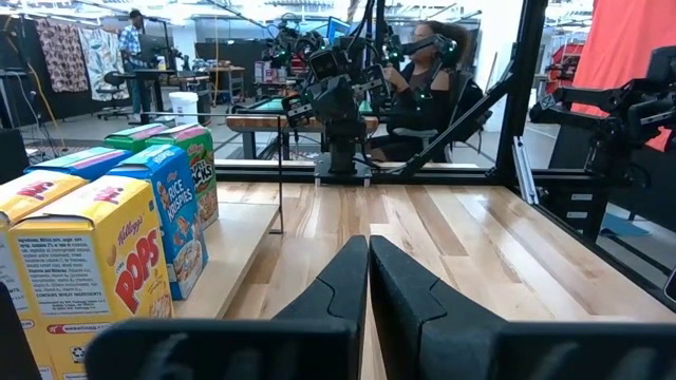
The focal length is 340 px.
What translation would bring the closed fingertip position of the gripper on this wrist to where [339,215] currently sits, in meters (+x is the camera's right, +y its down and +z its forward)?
(-0.011, 0.021, 0.491)

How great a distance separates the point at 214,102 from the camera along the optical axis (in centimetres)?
481.7

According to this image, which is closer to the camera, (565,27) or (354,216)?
(354,216)

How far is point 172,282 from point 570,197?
0.811 meters

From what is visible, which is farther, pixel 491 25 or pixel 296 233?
pixel 491 25

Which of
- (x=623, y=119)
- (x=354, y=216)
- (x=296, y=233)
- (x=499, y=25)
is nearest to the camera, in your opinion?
(x=296, y=233)

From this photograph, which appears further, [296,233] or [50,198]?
[296,233]

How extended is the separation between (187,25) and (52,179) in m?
5.217

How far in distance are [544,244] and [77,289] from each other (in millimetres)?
558

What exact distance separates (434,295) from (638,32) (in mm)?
3271

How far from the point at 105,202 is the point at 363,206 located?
471 millimetres

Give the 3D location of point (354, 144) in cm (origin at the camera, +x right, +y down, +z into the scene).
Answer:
(3.1, -10.6, 74.5)

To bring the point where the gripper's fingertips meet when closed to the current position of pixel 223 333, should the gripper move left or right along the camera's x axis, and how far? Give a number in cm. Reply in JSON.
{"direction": "left", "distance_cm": 2.2}

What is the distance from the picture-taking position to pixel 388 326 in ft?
0.266

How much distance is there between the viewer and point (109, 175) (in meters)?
0.247

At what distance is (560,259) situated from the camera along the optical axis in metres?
0.473

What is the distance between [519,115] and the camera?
69.6 cm

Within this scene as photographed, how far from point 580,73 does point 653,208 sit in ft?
4.421

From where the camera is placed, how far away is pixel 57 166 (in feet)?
0.845

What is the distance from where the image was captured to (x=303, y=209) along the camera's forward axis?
624mm

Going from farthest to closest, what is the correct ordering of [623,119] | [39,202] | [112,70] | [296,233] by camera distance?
[112,70] > [623,119] > [296,233] > [39,202]

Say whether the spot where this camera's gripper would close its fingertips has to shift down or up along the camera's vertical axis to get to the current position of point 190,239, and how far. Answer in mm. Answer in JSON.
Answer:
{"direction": "down", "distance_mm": 25}

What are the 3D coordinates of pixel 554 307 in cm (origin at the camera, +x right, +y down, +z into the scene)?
(23.8, 12.8, 37.7)

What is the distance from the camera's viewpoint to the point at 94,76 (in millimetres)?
4518

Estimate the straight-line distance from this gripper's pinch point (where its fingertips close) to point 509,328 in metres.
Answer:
0.074

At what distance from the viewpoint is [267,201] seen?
66.0 centimetres

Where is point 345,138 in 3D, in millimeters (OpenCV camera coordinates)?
(13, -116, 735)
